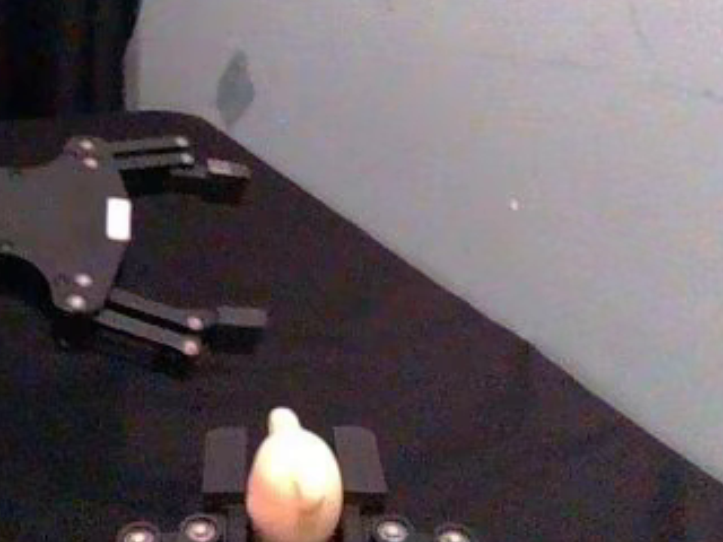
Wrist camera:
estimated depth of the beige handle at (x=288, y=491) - 15cm.
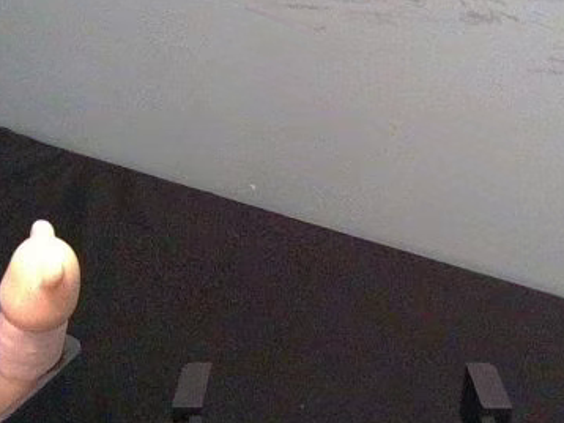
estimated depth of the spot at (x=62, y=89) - 52cm.
